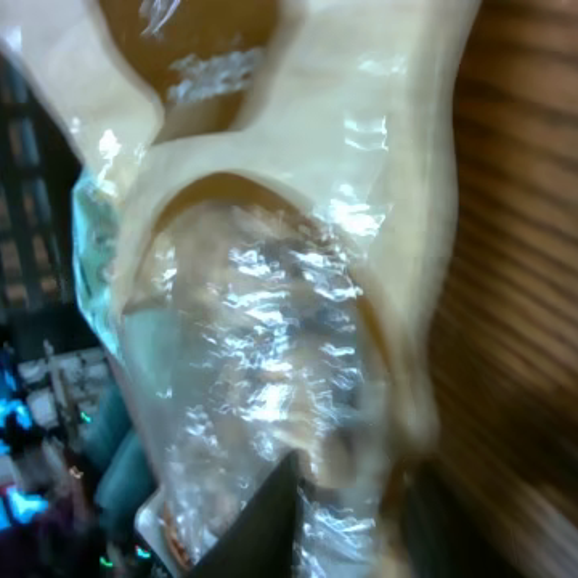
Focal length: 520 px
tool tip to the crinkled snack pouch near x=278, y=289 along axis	1.8 cm.
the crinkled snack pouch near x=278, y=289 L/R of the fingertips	Left.
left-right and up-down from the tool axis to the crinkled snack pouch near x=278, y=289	Left: 1.4 cm, up: 2.9 cm.
